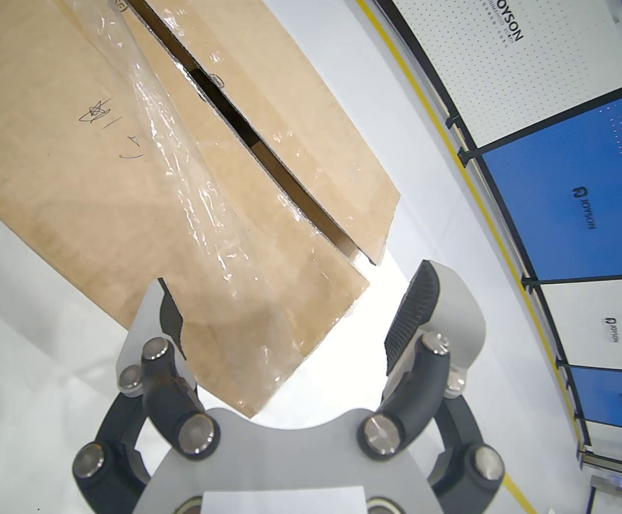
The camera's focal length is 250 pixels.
Need depth of the surface at (x=497, y=265) from the camera. Answer: Roughly 2.079 m
Determine whether the surface at (x=267, y=494) or the surface at (x=42, y=421) is closer to the camera. Answer: The surface at (x=267, y=494)
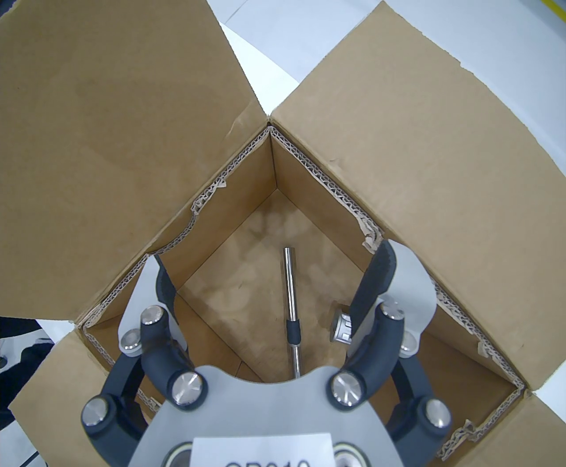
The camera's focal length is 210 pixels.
Need depth of the small ribbed metal cylinder at (x=341, y=331) from the camera. Answer: Roughly 0.273 m
Determine whether the surface at (x=125, y=298) or the surface at (x=437, y=13) is closer to the camera. Answer: The surface at (x=125, y=298)
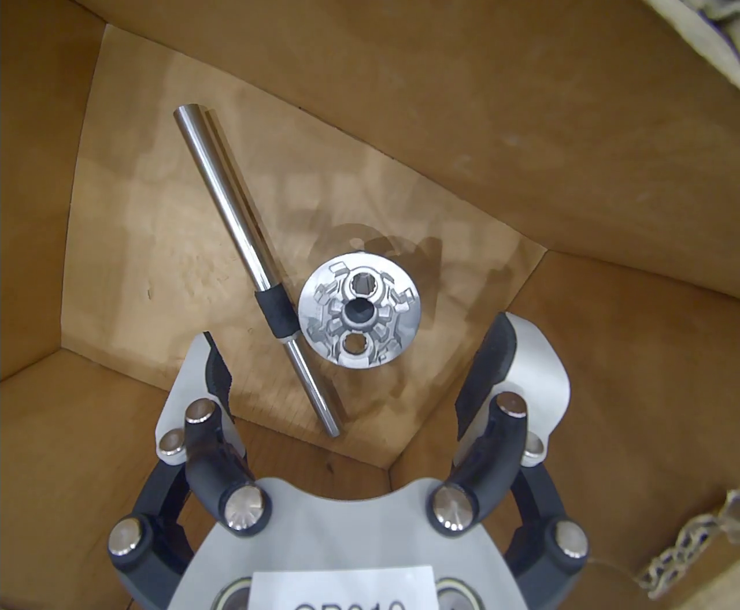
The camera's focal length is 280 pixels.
Need depth of the surface at (x=318, y=387) from the camera. Answer: Roughly 0.198 m
Determine whether the surface at (x=217, y=443) or the long shiny rod at (x=231, y=214) is closer to the camera. Answer: The surface at (x=217, y=443)
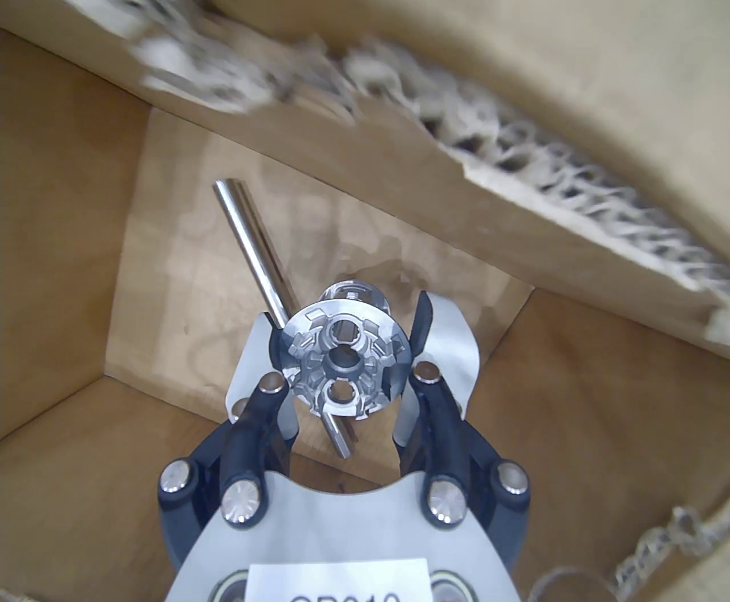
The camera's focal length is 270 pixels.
Need depth of the rod at (x=251, y=251) from the camera. Answer: Roughly 0.181 m
Determine whether the surface at (x=262, y=391) or the box at (x=74, y=227) is closer to the camera. Answer: The surface at (x=262, y=391)
